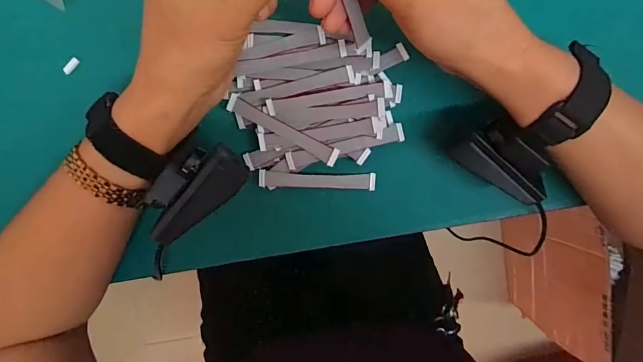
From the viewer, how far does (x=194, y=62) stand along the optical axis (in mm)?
200

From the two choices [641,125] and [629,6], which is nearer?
[641,125]

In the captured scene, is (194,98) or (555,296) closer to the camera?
(194,98)

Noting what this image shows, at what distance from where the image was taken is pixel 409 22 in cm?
20.2

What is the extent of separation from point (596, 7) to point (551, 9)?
5.1 cm

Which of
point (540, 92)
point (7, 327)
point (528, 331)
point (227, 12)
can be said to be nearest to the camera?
point (227, 12)

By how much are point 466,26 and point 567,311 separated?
83.7cm

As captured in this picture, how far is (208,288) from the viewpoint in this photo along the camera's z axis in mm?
540

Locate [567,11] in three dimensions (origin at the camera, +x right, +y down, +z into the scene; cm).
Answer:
(29.8, -20.6, 46.3)

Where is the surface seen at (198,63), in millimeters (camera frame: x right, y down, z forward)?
(-64, -61, 200)

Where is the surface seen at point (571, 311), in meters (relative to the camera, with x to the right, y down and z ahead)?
(0.524, 0.274, 0.802)

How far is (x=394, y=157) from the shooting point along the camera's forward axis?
292 mm

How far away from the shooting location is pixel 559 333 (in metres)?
0.853

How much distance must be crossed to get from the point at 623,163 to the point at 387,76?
0.163m

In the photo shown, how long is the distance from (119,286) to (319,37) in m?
1.188

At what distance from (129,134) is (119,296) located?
1.157 metres

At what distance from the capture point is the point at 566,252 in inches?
30.92

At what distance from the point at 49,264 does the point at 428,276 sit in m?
0.407

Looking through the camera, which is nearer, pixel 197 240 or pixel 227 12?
pixel 227 12

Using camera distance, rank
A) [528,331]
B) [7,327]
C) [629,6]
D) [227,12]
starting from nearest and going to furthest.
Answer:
[227,12], [7,327], [629,6], [528,331]

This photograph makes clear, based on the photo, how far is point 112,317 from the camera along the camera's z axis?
3.778 feet

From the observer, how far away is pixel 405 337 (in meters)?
0.485

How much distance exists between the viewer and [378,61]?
0.905 feet
